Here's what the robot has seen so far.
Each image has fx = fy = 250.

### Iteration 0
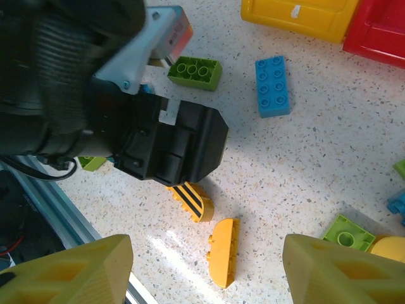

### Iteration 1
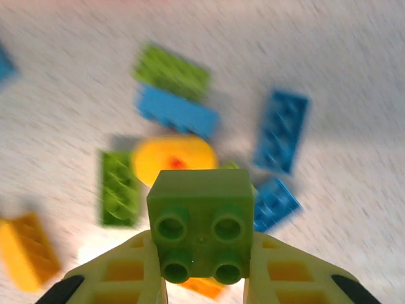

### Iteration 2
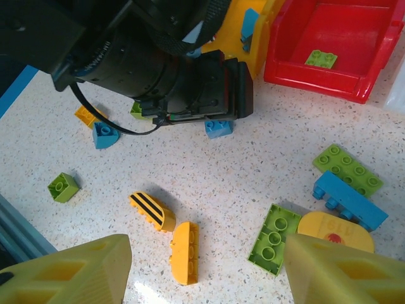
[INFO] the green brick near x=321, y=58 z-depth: 31.0 cm.
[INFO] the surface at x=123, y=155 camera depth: 37.8 cm.
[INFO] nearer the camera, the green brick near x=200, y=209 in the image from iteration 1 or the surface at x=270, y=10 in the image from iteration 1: The green brick near x=200, y=209 in the image from iteration 1.
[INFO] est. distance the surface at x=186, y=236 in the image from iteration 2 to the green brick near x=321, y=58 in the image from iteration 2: 27.0 cm.
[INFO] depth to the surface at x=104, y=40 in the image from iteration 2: 13.9 cm.
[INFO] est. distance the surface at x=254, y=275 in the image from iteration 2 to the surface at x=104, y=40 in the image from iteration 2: 25.1 cm.
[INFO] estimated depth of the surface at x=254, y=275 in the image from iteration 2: 25.9 cm.
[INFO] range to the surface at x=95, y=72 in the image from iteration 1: 22.6 cm.
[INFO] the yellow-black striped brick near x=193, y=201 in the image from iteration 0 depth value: 25.6 cm.
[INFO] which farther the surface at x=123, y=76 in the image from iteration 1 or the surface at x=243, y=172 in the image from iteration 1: The surface at x=123, y=76 in the image from iteration 1.
